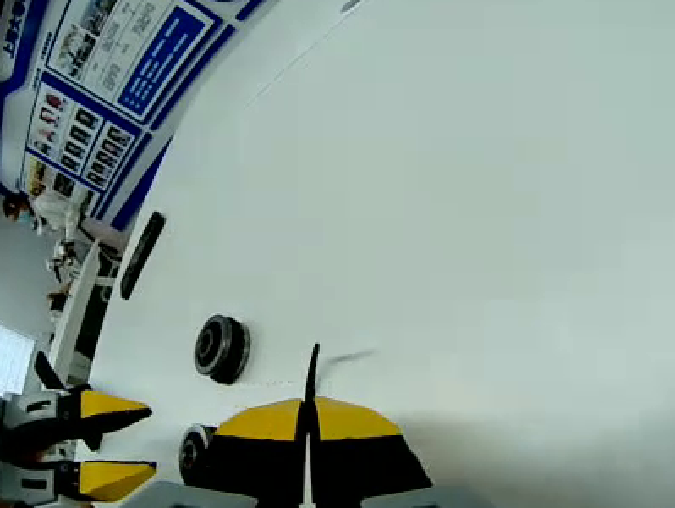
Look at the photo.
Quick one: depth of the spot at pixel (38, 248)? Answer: About 9.9 feet from the camera.
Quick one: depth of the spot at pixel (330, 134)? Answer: About 0.8 feet from the camera.
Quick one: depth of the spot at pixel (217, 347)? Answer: About 0.7 feet from the camera.
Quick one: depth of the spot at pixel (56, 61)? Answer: About 5.7 feet from the camera.
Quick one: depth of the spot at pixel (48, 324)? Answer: About 9.4 feet from the camera.
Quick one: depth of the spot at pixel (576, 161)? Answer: About 0.4 feet from the camera.
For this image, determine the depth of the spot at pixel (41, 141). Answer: Roughly 7.5 feet.
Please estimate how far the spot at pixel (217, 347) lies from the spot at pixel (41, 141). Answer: My estimate is 11.4 feet.
